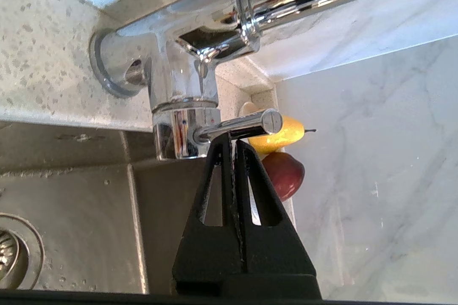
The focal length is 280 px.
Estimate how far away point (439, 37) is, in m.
0.430
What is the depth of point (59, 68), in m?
0.202
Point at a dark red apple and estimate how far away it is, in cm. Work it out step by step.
Pixel: (284, 168)
Endpoints: (276, 152), (296, 191)
Span in the image = √((296 − 276)² + (191 − 152)²) = 44 px
Physical span ≈ 7.3 cm
Distance from the camera = focal length × physical span ÷ span in the image = 280 × 7.3 ÷ 44 = 46.5 cm
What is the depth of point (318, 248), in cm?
51.7
